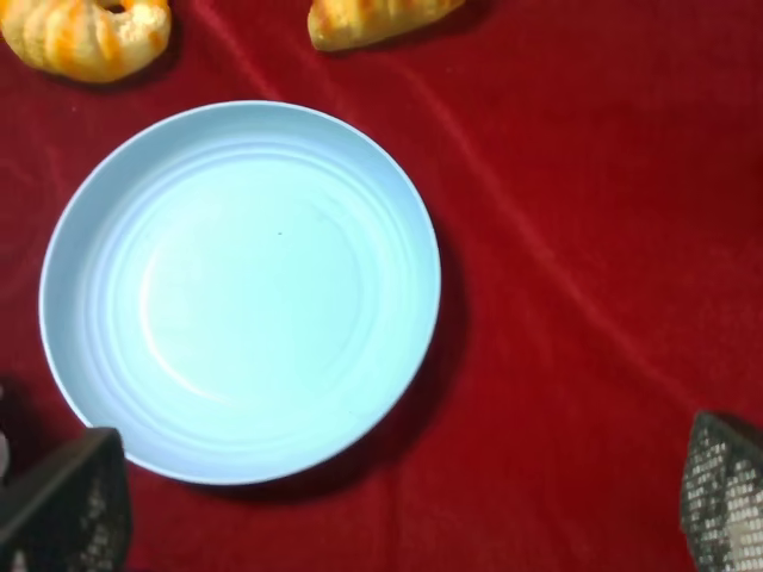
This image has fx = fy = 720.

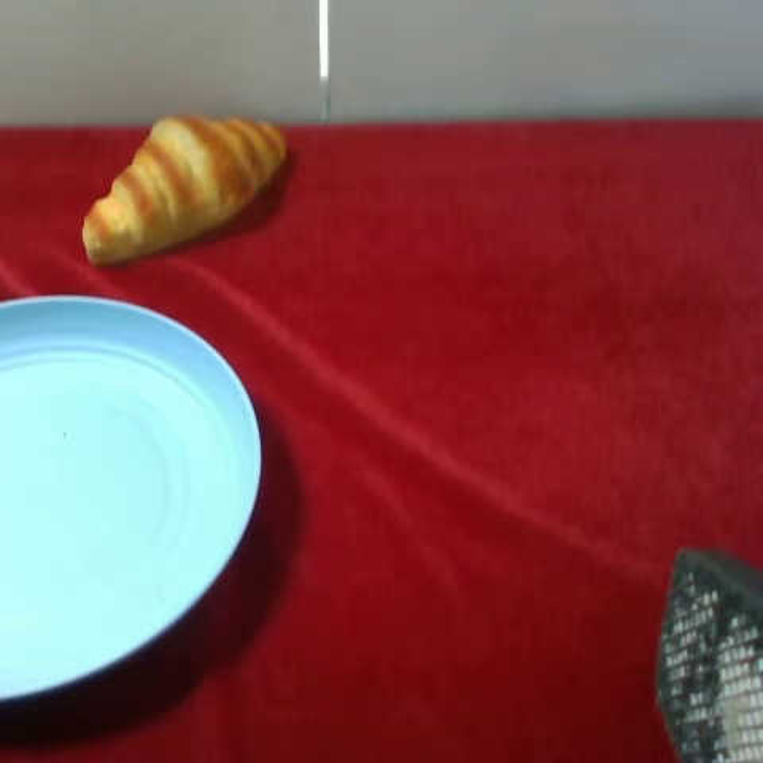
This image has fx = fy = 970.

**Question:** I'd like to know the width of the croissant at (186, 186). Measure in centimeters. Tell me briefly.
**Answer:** Approximately 7.6 centimeters.

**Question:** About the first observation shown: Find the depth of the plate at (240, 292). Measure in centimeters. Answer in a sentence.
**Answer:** That's 43.3 centimeters.

